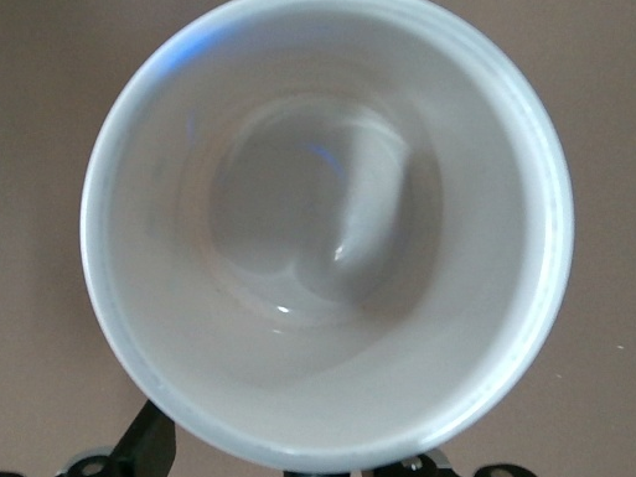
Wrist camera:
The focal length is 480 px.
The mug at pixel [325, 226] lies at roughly 178 millimeters from the camera.
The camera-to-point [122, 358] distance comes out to 91 millimeters.
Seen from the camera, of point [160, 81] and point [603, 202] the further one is point [603, 202].
